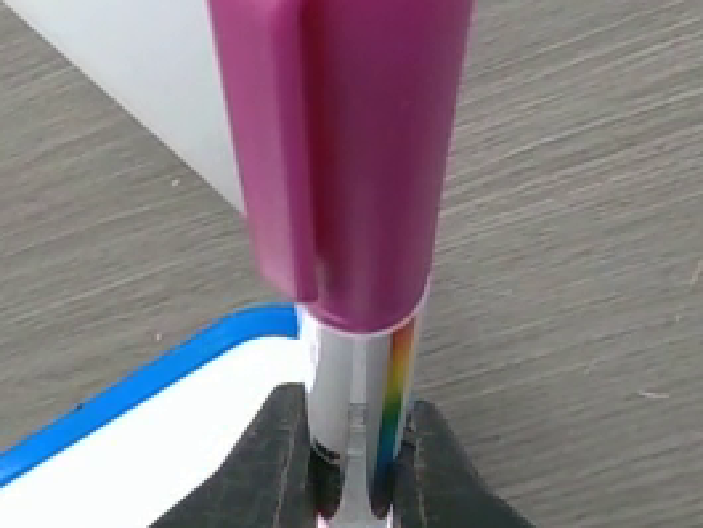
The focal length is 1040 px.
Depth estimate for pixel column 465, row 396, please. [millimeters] I'd estimate 314 mm.
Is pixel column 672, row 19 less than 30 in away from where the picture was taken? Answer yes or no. Yes.
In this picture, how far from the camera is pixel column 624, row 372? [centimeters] The depth is 30.1 cm.
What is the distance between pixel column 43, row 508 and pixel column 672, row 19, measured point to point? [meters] Roughly 0.245 m.
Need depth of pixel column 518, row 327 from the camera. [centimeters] About 31.6 cm.
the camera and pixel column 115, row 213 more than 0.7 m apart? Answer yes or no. No.
